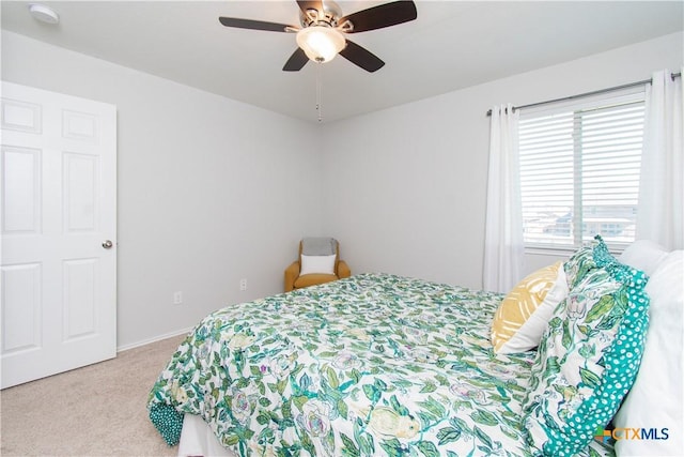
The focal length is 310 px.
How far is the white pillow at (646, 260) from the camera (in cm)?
133.3
